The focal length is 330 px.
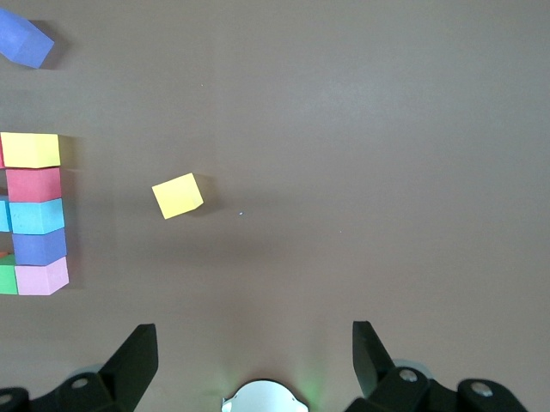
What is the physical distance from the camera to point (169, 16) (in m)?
0.584

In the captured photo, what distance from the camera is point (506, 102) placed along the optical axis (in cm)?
58.1

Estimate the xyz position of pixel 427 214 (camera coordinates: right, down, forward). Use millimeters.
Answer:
(286, 13, 630)

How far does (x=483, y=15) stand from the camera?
0.556 metres

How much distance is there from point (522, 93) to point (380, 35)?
0.270 m

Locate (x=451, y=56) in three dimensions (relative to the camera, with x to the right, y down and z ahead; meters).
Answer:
(0.303, -0.262, 0.572)

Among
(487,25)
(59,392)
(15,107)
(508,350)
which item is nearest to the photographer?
(59,392)

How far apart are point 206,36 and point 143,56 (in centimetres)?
12.3

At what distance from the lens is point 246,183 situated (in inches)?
25.09

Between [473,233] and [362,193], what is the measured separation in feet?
0.752

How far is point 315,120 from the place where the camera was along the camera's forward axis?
60.6 cm

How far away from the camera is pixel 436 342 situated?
68.3 cm

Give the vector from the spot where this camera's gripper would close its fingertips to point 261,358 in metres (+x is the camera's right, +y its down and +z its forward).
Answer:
(-0.023, 0.266, 0.549)

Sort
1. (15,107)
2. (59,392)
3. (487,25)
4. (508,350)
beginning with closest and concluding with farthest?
(59,392) → (487,25) → (15,107) → (508,350)

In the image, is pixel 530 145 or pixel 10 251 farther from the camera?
pixel 10 251

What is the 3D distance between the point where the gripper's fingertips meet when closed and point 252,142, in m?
0.493

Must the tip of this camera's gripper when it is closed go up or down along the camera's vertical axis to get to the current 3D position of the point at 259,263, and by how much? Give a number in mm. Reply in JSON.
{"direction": "down", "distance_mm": 54}

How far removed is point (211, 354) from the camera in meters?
0.718

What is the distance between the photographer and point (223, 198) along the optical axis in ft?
2.118

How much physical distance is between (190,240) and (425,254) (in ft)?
1.526

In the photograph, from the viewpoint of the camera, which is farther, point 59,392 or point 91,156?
point 91,156

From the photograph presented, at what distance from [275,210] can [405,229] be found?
0.828ft

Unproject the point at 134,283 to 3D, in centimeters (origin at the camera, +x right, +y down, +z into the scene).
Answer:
(-29.9, 16.1, 69.4)

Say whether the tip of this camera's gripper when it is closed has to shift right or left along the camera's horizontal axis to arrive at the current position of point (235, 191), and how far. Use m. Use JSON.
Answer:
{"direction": "left", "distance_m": 0.069}

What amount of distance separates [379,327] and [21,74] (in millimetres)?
853

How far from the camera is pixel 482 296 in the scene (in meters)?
0.658

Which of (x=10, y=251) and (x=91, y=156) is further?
(x=10, y=251)
